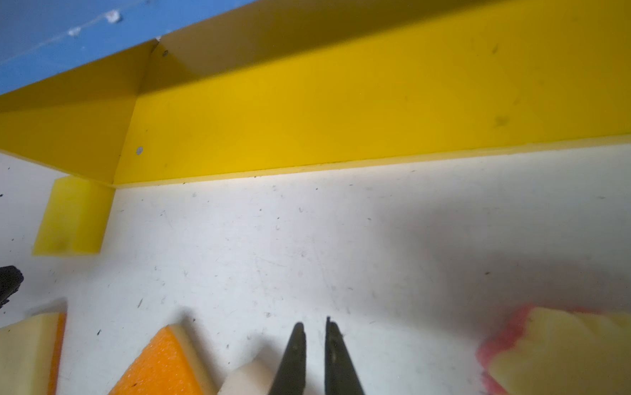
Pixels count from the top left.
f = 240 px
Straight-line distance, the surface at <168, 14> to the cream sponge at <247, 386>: 7.3 inches.
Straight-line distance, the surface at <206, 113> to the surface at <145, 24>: 6.8 inches.
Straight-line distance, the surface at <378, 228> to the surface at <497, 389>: 3.8 inches.
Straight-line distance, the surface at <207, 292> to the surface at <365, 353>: 5.4 inches.
